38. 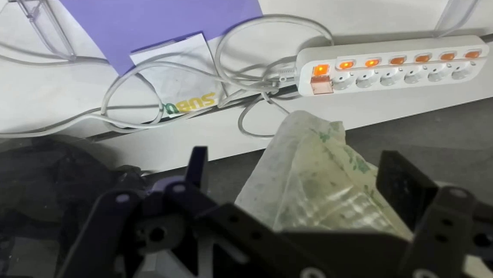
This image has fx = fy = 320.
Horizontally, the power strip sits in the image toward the right.
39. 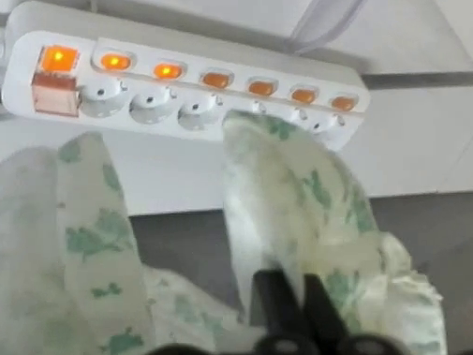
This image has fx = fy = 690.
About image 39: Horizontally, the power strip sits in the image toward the left.
